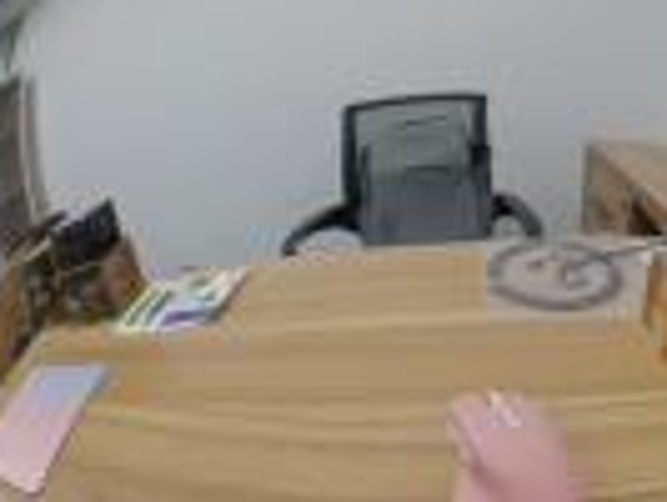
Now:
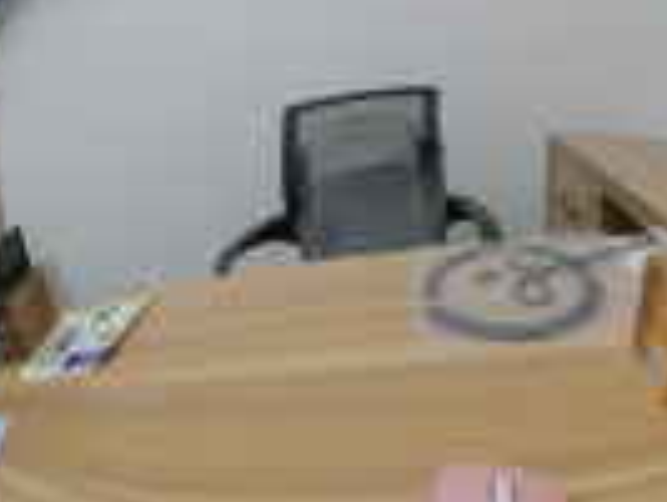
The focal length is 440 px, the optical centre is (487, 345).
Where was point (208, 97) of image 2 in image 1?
[264, 91]
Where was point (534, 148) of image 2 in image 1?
[572, 154]
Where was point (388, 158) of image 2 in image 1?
[442, 158]
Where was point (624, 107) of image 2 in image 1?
[657, 116]
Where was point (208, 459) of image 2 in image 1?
[332, 382]
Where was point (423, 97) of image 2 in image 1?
[474, 103]
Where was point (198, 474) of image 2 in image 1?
[325, 392]
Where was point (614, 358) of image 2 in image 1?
[628, 325]
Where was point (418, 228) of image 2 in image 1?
[469, 222]
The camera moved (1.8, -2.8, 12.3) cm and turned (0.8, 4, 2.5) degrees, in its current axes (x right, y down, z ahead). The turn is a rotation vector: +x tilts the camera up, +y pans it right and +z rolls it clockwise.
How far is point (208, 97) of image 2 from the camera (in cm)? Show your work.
Same point in image 1: (264, 91)
Lens distortion: too large to triangulate
Depth ≈ 115.1 cm
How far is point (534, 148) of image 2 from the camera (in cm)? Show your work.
Same point in image 1: (572, 154)
Lens distortion: too large to triangulate
Depth ≈ 145.1 cm
